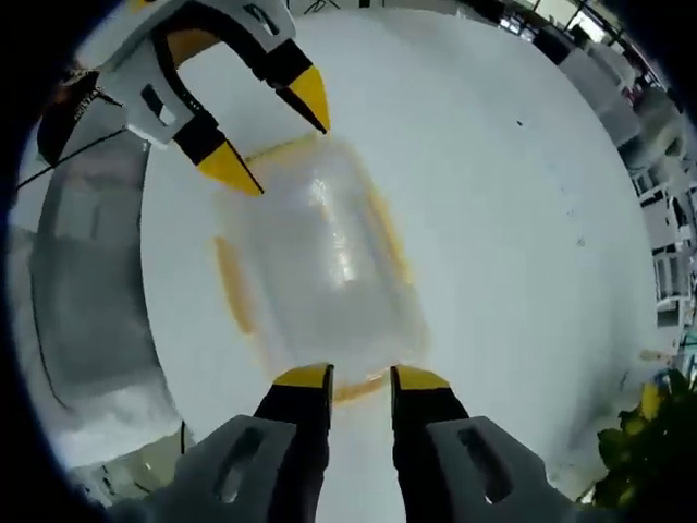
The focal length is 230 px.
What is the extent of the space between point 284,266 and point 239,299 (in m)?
0.058

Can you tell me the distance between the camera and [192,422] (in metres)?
0.176

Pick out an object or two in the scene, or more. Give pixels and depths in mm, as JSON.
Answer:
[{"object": "end latch", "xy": [359, 389], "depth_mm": 195}, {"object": "container", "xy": [321, 256], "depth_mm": 212}]

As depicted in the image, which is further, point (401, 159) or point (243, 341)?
point (401, 159)

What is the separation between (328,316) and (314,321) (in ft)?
0.046

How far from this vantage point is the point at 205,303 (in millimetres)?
201

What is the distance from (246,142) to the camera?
0.748ft

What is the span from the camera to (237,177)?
0.112 meters

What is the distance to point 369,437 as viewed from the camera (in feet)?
0.612

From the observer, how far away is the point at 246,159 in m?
0.225

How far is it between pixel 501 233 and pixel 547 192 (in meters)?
0.132

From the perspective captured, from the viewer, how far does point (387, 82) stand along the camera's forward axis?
24.9 centimetres

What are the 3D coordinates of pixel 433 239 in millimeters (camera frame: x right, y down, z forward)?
(76, -26, 218)

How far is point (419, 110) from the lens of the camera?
0.796ft

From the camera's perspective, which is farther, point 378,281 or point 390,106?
point 390,106

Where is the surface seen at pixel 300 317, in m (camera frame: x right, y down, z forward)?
(-0.052, 0.048, 0.203)

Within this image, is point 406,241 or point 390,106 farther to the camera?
point 390,106

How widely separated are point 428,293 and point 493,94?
0.367 metres
